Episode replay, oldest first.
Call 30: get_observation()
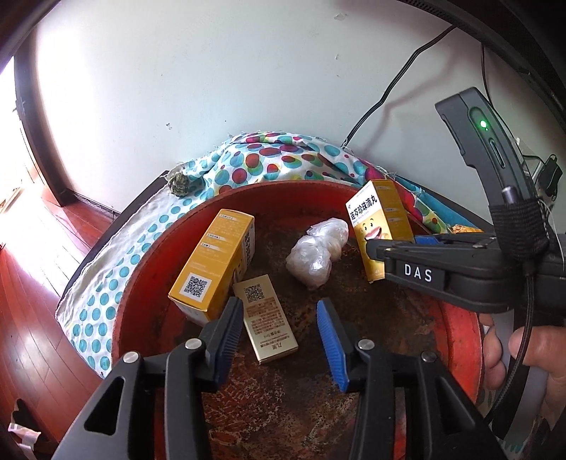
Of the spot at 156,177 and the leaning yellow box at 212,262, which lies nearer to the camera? The leaning yellow box at 212,262.
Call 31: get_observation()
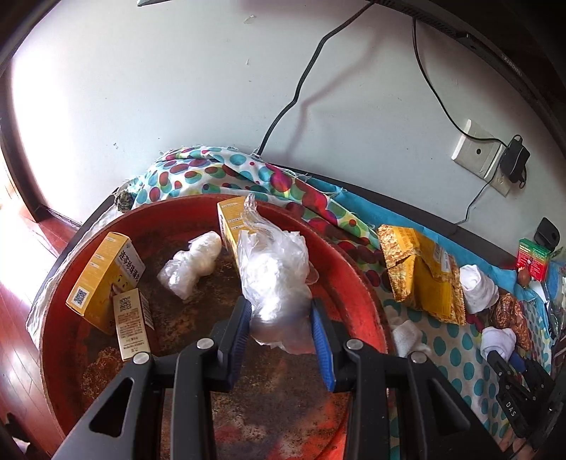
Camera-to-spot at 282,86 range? 0.266 m.
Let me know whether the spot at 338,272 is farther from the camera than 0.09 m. Yes.
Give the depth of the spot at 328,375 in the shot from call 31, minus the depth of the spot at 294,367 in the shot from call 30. -0.080 m.
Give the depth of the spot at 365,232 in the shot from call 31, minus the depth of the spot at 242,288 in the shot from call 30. 0.101 m.
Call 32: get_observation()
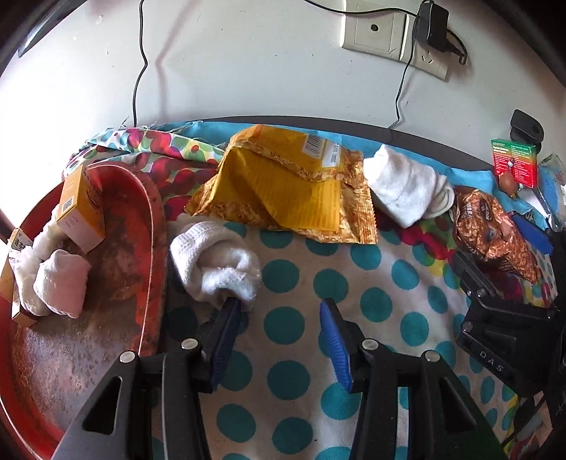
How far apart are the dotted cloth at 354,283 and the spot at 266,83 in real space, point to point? 0.285 m.
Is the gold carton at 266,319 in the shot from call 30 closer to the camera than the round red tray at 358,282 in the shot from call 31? Yes.
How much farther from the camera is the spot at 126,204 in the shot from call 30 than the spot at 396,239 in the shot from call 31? 0.570 m.
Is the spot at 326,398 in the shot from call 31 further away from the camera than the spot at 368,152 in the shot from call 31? No.
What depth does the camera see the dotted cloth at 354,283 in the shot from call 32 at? 0.140 m.
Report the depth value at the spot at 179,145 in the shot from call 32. 0.207 m.
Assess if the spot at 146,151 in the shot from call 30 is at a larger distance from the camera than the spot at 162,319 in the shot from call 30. Yes.
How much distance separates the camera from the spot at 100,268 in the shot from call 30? 0.335 m.
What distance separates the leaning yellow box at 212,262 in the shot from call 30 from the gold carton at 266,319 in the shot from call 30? 0.054 m.
